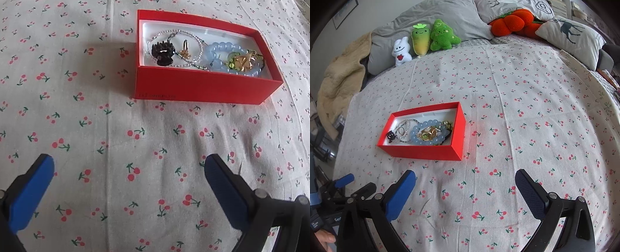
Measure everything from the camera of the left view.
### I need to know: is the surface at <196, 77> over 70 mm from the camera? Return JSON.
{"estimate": true}

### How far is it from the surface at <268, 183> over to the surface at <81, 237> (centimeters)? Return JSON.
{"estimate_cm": 21.3}

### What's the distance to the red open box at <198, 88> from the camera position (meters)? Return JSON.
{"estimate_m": 0.184}

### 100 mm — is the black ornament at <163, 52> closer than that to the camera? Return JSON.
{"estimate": false}

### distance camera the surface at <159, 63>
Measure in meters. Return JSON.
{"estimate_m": 0.171}

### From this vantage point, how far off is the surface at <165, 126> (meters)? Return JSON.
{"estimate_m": 0.197}

